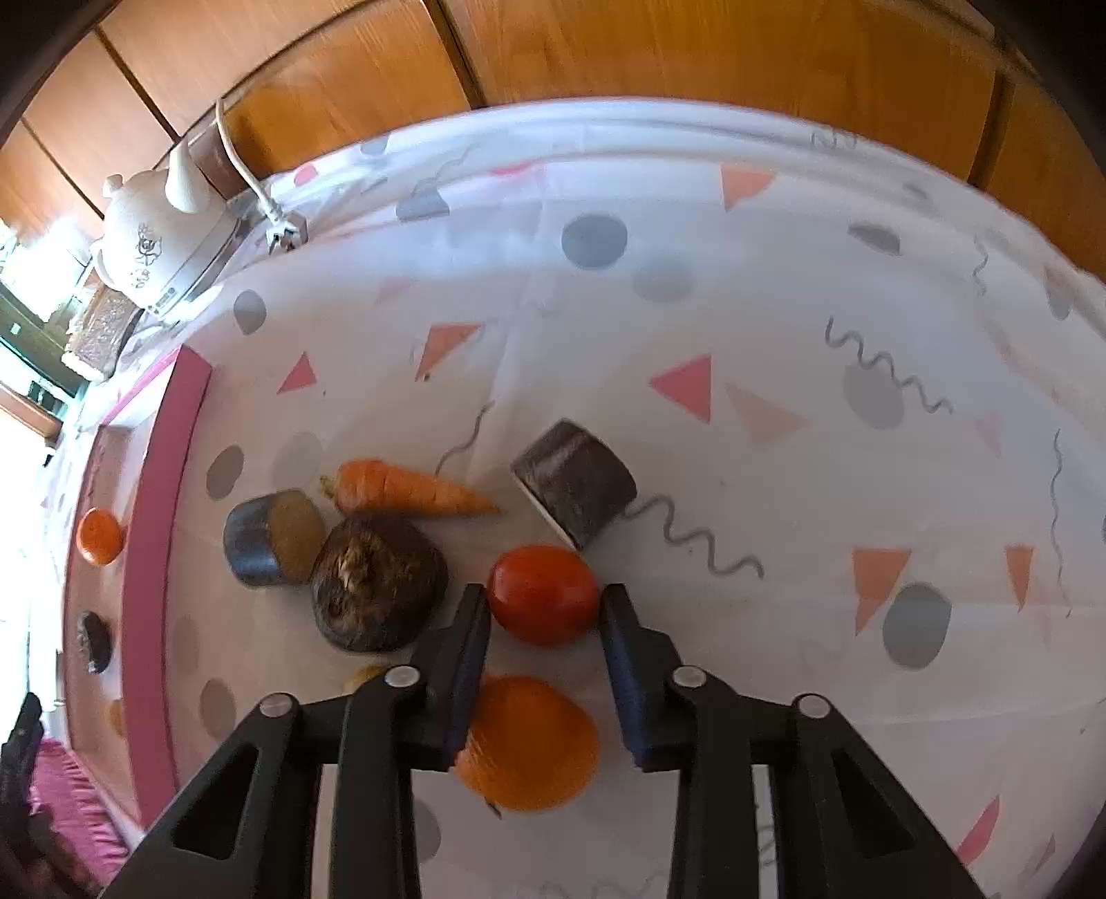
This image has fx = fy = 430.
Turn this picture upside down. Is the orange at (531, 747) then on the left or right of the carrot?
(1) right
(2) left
(2)

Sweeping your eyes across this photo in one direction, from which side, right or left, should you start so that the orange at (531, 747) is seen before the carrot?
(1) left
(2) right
(2)

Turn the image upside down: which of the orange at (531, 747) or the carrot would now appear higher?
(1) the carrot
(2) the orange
(2)

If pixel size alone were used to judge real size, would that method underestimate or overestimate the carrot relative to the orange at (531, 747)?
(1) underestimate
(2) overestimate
(1)

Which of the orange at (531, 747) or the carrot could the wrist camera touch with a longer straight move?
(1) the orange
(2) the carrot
(2)

